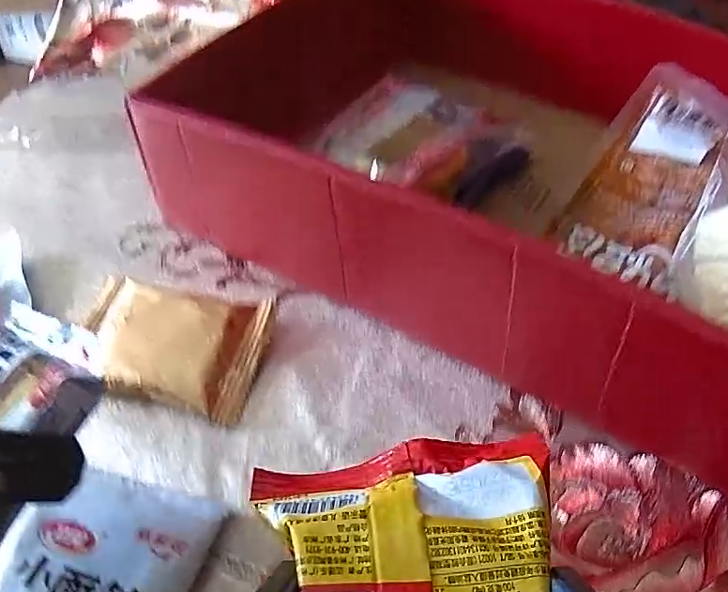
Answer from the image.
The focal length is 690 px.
(1) How far does the camera sit from the white noodle-snack pack at pixel (98, 564)? A rough figure will do.
Solution: About 19 cm.
(2) How far does the camera sit from the spot at pixel (103, 529)? A rough figure will do.
Solution: About 20 cm.
(3) How far does the camera sit from the spot at pixel (555, 587)? A rough figure will do.
Solution: About 12 cm.
(4) How far does the camera sit from the spot at pixel (328, 566)? A rough figure will do.
Solution: About 13 cm.
